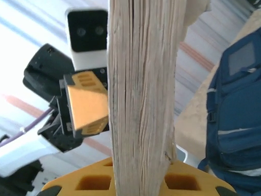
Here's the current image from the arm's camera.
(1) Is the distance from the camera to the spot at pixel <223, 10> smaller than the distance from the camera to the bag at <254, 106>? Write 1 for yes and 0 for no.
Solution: 0
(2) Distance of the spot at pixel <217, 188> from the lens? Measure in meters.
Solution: 0.063
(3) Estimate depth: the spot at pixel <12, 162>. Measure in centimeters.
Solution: 39.6
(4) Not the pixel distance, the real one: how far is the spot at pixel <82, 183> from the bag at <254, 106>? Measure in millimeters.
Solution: 434
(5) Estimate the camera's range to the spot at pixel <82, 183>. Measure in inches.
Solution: 2.7
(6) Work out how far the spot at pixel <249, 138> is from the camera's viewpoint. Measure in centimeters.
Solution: 37.1
